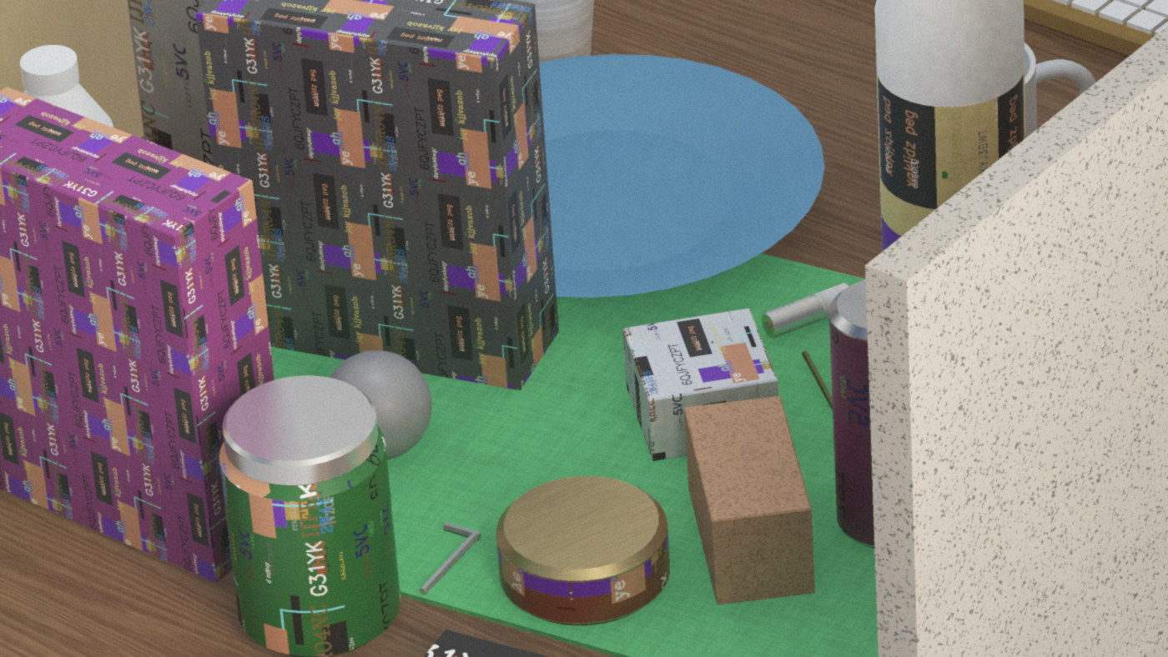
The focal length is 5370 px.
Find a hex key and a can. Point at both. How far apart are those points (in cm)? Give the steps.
Hex key: at (455, 557), depth: about 268.6 cm
Can: at (583, 550), depth: about 263.2 cm
Difference across the image: about 6.5 cm
Depth difference = 268.6 - 263.2 = 5.4 cm
Total distance = sqrt(difference across the image^2 + depth difference^2) = sqrt(6.5^2 + 5.4^2) = 8.5 cm
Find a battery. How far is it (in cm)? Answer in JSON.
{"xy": [800, 312], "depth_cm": 283.1}
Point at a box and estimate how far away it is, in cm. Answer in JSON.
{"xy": [749, 500], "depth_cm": 262.9}
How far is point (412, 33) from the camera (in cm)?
271.5
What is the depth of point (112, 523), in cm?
271.5
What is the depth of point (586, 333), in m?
2.85
